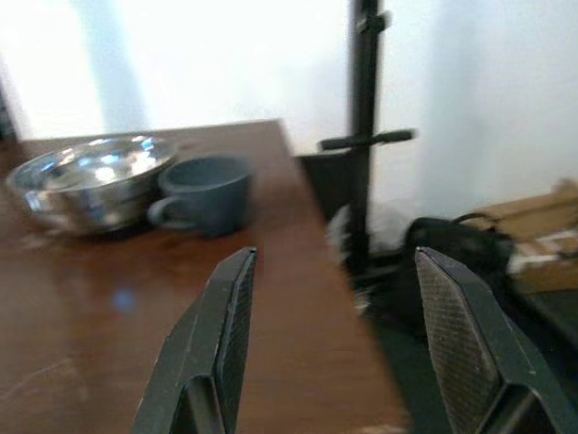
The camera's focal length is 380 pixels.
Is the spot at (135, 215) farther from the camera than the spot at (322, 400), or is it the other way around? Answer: spot at (135, 215)
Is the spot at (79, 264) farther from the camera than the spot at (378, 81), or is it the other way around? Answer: spot at (378, 81)
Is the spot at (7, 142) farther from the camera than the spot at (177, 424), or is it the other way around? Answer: spot at (7, 142)
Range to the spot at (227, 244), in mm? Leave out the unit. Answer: 386
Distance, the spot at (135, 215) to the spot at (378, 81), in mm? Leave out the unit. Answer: 704
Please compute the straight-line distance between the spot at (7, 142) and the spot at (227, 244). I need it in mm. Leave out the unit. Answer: 735
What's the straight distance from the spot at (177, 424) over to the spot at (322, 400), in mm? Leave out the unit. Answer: 186
